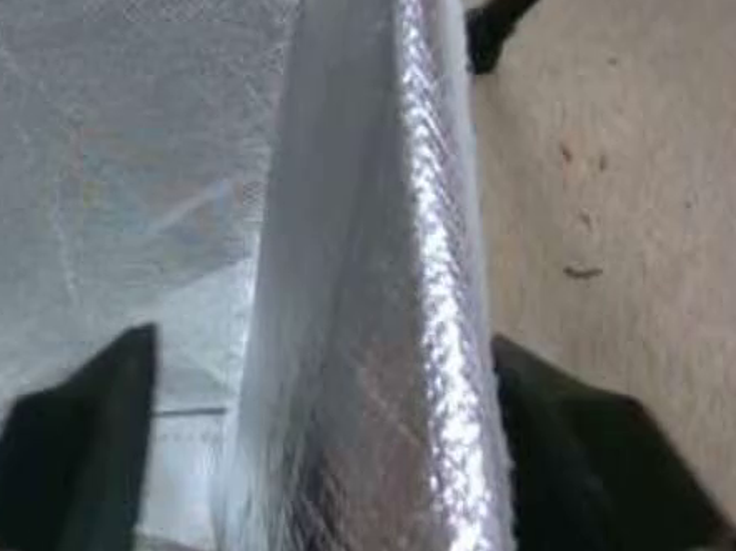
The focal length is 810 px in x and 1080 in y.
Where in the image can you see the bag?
[377,421]

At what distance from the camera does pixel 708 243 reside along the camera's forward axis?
0.435 metres

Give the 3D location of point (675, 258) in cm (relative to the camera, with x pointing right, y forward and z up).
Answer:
(15.0, 42.6, 0.5)

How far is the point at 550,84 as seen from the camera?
0.464 metres

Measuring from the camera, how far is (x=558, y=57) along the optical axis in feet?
1.557

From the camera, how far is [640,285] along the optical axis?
41.3cm

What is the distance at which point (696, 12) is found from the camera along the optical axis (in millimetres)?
516

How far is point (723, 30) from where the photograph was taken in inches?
20.22

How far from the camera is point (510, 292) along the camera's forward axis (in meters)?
0.399

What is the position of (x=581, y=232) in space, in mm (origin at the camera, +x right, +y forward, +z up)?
(105, 421, 15)

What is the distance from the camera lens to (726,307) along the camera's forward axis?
1.376ft

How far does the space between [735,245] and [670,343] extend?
0.221 feet
